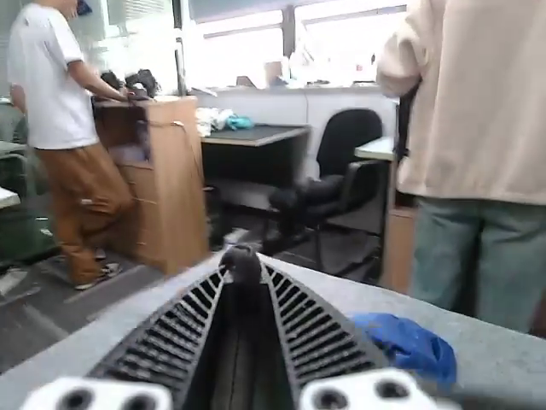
(1) quick q: the blue shirt located at (409, 342) under 0.84 meters from the cam? True or false?
Solution: True
(2) I need the actual distance from the point at (236, 175) to the blue shirt located at (409, 342), not the on-screen one. I need it in metres.
Solution: Roughly 2.063 meters
(3) Tell me how far into the scene the point at (325, 392) sits, measured from the camera. I need it in metres.
Solution: Roughly 0.073 meters
(4) If I'm looking through this camera, how far away is the point at (71, 88)? I need it in metres.
Solution: Roughly 1.614 meters
